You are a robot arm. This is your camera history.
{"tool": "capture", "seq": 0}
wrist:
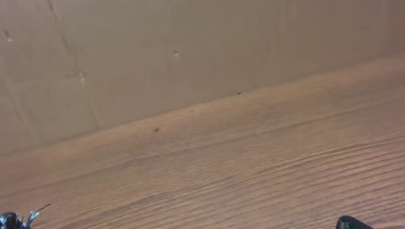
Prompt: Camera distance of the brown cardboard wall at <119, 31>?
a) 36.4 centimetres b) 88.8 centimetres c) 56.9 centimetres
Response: c) 56.9 centimetres

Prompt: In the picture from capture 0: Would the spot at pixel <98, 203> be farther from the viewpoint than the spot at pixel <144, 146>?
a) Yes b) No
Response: b) No

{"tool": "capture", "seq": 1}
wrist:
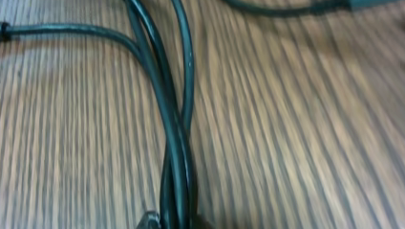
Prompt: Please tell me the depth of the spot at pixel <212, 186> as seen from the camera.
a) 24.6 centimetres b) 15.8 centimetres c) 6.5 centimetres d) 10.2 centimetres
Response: d) 10.2 centimetres

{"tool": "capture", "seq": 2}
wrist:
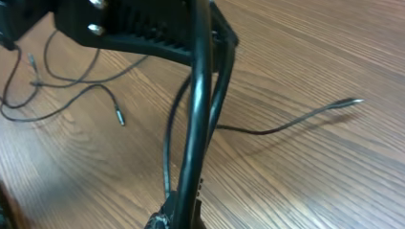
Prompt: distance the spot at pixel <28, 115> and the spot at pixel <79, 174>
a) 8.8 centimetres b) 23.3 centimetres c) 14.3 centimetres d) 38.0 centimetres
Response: b) 23.3 centimetres

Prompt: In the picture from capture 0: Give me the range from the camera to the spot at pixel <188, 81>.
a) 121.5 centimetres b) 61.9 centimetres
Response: b) 61.9 centimetres

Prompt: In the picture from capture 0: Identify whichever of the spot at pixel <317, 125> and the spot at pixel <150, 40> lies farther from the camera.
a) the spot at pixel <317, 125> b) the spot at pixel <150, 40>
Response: b) the spot at pixel <150, 40>

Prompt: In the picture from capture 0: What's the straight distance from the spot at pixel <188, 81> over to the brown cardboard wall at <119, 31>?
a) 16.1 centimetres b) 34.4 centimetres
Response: a) 16.1 centimetres

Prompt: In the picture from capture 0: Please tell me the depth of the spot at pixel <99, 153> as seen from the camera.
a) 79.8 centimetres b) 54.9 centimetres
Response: b) 54.9 centimetres

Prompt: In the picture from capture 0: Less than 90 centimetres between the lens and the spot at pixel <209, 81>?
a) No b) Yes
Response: b) Yes

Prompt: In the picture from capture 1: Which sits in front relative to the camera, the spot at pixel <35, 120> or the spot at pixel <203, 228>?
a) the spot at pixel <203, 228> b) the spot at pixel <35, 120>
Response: a) the spot at pixel <203, 228>

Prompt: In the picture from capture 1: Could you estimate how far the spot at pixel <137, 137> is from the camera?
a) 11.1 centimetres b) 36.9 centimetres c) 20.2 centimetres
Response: a) 11.1 centimetres

